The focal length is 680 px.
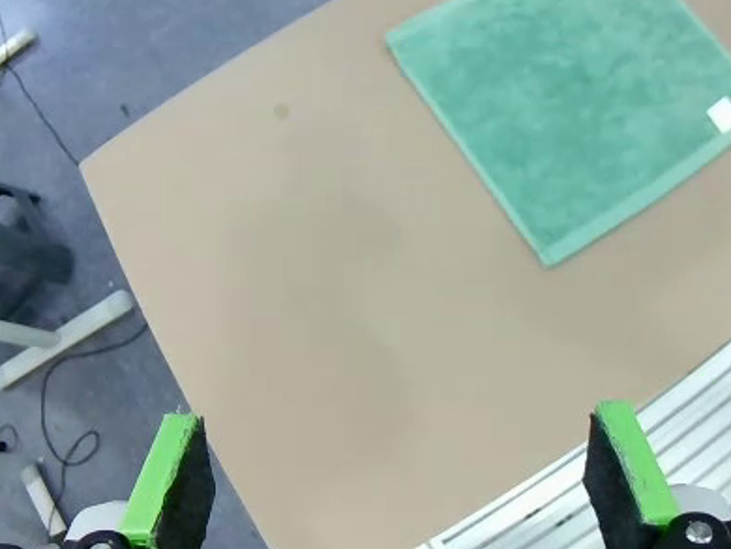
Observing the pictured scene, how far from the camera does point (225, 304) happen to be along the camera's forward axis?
29.39 inches

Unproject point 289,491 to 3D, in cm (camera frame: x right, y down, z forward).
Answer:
(-8.1, 23.0, 69.5)

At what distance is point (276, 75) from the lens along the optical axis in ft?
2.613

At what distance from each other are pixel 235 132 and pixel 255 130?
0.084 ft

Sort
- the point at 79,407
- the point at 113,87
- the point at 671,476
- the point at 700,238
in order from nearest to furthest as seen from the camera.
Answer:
the point at 700,238 < the point at 671,476 < the point at 79,407 < the point at 113,87

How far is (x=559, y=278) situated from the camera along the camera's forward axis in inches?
27.44

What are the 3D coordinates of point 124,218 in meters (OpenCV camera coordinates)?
(-0.292, -0.066, 0.788)

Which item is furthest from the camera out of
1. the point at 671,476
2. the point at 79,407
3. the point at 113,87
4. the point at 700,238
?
the point at 113,87

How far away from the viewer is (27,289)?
175.7cm

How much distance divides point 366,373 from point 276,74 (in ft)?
1.225

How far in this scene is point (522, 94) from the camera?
742 mm

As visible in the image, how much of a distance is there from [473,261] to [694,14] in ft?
1.389

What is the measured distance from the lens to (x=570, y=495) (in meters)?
0.776

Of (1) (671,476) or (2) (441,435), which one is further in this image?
(1) (671,476)

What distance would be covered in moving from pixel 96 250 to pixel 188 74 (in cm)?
55.9

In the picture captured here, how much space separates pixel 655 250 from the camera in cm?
68.6

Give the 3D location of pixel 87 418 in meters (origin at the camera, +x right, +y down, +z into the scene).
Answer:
(-0.745, 0.390, 1.696)

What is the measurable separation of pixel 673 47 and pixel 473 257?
0.357 m

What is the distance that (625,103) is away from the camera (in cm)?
72.1

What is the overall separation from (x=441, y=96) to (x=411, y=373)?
12.37 inches

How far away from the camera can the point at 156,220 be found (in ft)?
2.561

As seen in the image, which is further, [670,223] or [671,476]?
[671,476]

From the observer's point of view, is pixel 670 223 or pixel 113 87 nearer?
pixel 670 223
